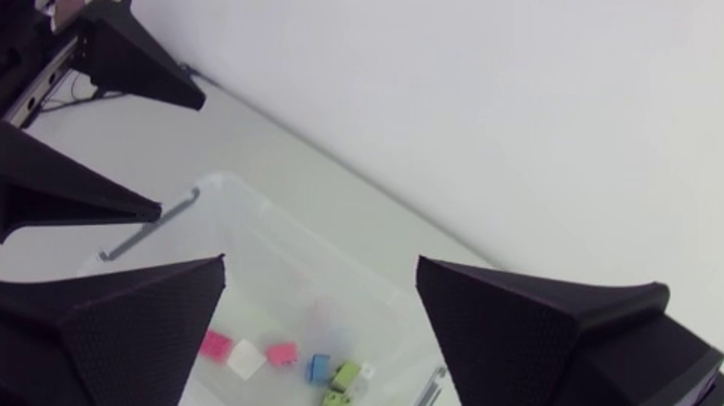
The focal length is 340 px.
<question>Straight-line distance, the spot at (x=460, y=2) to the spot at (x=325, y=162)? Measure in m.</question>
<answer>0.376m.</answer>
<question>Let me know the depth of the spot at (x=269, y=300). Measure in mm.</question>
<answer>389mm.</answer>
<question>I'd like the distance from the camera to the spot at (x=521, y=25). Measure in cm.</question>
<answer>32.5cm.</answer>
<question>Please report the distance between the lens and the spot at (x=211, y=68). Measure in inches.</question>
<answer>29.4in.</answer>
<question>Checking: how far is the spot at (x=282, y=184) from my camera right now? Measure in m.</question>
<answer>0.564m.</answer>
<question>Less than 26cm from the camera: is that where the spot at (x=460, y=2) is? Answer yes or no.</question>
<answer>No.</answer>
